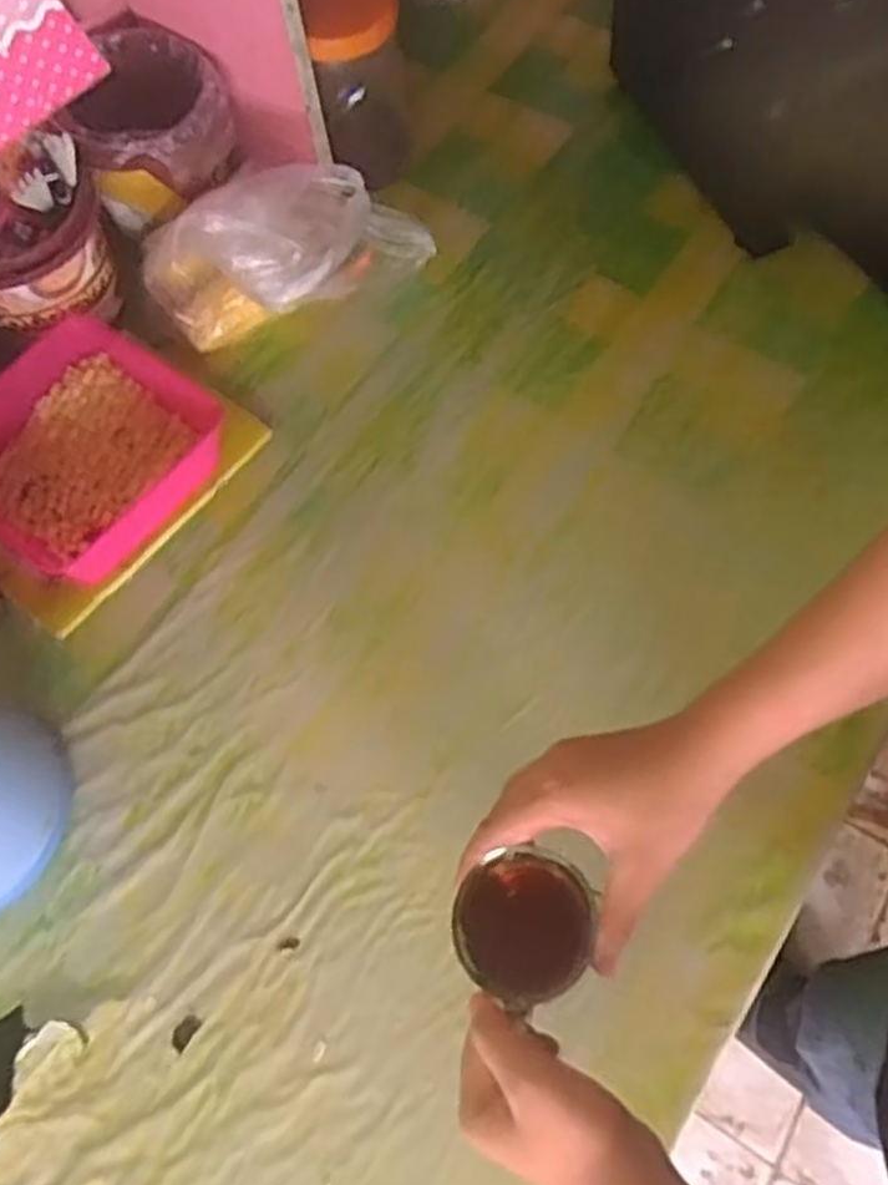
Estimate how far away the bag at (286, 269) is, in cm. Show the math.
Edges: (165, 319), (415, 219)
Actual span: about 20.9 cm
Apparent span = sqrt((415 - 165)^2 + (319 - 219)^2) = 269 px
Focal length: about 950 px
Distance from the camera = focal length * actual span / apparent span = 950 * 20.9 / 269 = 73.8 cm
